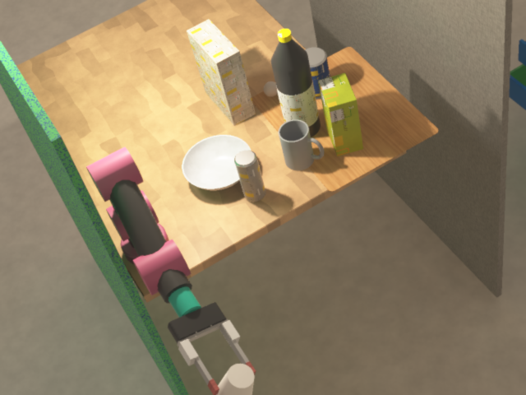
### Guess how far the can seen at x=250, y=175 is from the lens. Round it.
7 feet

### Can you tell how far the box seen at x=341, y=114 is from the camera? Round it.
7 feet

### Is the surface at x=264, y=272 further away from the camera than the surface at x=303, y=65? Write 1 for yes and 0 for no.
1

